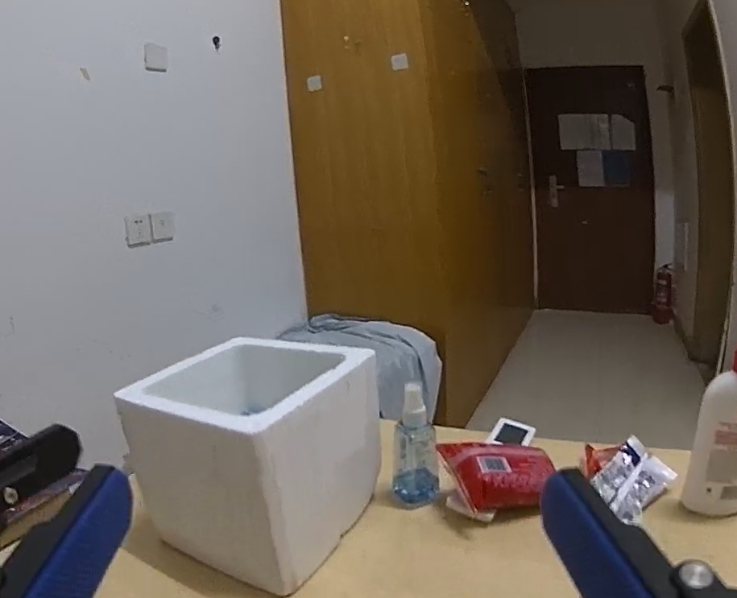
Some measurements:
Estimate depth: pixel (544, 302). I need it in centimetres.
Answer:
Depth: 405.9 cm.
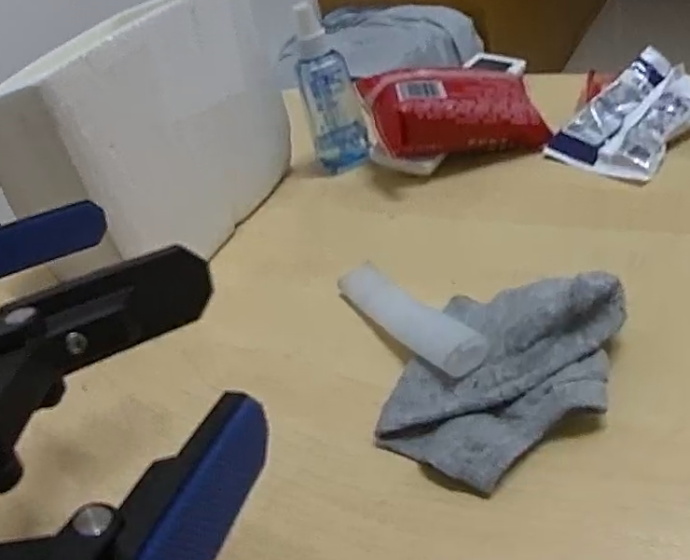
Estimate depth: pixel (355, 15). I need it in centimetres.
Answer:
Depth: 169.9 cm.
